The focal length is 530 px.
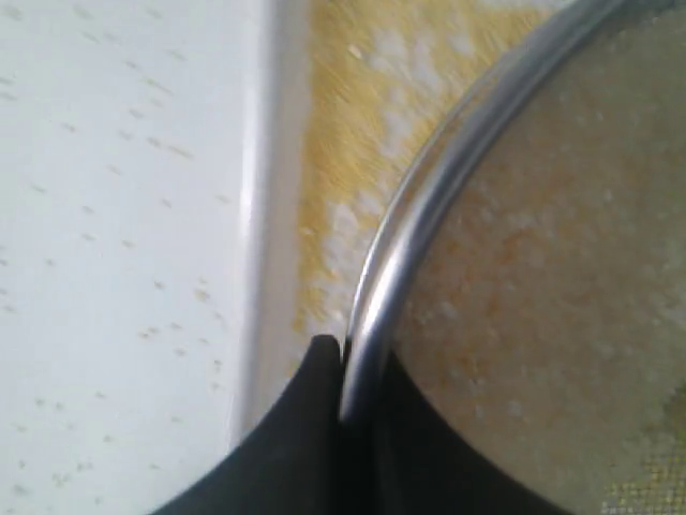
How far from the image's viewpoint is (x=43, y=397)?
18.0 cm

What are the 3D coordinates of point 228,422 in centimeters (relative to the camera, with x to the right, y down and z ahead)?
(-4.0, 6.7, 18.8)

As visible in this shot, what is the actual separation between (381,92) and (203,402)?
0.122m

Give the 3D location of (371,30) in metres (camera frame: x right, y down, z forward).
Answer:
(0.009, -0.062, 0.162)

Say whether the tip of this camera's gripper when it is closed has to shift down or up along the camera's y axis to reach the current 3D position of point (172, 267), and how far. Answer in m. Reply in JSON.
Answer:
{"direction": "up", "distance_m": 0.021}

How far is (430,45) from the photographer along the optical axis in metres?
0.164

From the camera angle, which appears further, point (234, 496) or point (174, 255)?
point (174, 255)

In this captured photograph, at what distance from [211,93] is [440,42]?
2.86 inches

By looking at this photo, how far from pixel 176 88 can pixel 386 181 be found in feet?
0.236

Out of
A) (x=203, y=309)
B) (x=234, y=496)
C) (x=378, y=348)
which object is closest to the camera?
(x=234, y=496)

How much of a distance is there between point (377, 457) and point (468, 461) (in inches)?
0.48

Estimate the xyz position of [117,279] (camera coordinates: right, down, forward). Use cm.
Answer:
(-7.4, 1.5, 17.5)

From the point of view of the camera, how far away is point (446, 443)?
75mm

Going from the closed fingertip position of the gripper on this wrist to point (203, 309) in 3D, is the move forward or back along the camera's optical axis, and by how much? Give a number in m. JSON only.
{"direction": "forward", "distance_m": 0.060}

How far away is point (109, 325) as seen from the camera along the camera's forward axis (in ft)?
0.583

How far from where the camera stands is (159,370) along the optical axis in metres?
0.182

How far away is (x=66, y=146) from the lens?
165 millimetres

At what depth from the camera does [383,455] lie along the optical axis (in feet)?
0.236

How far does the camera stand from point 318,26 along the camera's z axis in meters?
0.160

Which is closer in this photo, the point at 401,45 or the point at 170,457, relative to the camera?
the point at 401,45

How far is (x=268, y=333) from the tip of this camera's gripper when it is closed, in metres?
0.064

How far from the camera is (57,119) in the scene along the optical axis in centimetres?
16.3

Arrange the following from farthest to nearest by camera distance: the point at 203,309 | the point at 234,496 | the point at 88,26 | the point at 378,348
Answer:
the point at 203,309 > the point at 88,26 > the point at 378,348 > the point at 234,496

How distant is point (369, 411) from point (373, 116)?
0.344 ft

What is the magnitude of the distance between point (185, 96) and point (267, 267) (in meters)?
0.059

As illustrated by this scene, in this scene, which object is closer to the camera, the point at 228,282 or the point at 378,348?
the point at 378,348

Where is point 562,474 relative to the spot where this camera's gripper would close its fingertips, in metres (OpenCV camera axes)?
(0.054, 0.029, 0.016)
